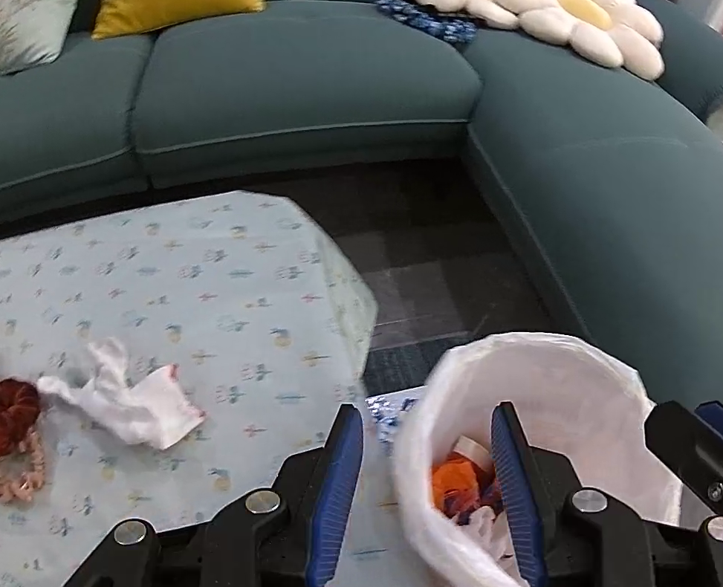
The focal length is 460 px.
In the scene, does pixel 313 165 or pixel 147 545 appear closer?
pixel 147 545

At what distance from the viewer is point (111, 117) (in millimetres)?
712

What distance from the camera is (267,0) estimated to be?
1013 millimetres

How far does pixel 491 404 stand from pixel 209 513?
0.993ft

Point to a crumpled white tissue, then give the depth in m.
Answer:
[127, 400], 0.297 m

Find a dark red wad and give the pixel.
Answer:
(4,408)

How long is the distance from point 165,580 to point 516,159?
813 millimetres

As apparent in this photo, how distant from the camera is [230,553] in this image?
6.8 cm

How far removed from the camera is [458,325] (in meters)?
0.953

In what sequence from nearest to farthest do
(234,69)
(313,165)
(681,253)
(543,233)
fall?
(681,253), (543,233), (234,69), (313,165)

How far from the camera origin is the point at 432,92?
2.777ft

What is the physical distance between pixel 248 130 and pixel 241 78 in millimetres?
103

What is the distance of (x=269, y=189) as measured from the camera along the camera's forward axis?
1133 millimetres

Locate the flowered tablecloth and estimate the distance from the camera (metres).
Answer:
(201, 274), 0.426 metres

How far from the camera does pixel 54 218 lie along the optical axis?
0.821m

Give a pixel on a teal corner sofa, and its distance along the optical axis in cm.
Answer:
[305,111], 79.6 cm

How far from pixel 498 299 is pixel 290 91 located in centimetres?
63.2

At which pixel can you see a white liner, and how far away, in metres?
[543,363], 0.402 metres

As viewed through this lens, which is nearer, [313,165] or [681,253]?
[681,253]

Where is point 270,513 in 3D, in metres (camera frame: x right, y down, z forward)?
(-0.018, 0.041, 0.079)

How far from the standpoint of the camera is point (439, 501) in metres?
0.451

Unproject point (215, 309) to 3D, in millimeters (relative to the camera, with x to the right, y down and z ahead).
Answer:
(-134, 14, 404)
